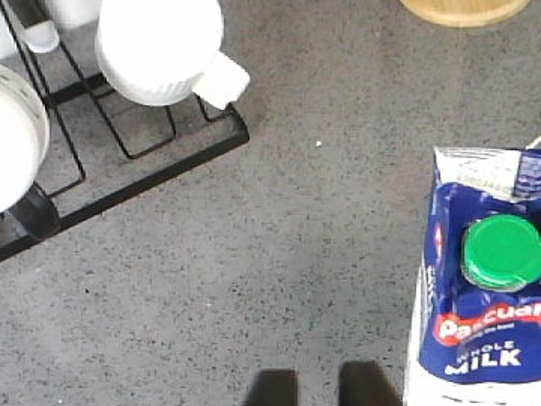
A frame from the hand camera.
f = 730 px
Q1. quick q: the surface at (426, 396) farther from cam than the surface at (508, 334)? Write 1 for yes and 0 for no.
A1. 1

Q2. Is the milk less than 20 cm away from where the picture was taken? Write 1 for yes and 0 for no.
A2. 0

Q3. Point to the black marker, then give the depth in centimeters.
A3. Can't see any black marker

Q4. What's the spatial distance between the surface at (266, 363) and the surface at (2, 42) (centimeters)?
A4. 40.1 cm

